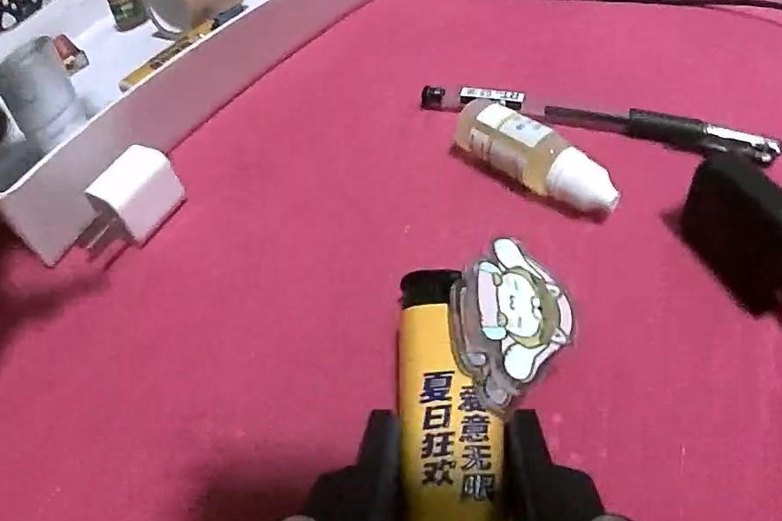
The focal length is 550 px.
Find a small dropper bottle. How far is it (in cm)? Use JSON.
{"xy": [529, 148], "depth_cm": 16.9}
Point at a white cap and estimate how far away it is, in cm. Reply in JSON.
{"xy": [34, 91], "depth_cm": 18.6}
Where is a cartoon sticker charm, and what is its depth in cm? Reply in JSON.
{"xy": [516, 316], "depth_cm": 12.6}
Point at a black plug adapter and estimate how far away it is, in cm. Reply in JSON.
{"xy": [759, 228], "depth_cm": 13.2}
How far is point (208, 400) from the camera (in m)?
0.14
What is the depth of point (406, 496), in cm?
11.0
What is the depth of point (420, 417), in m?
0.12
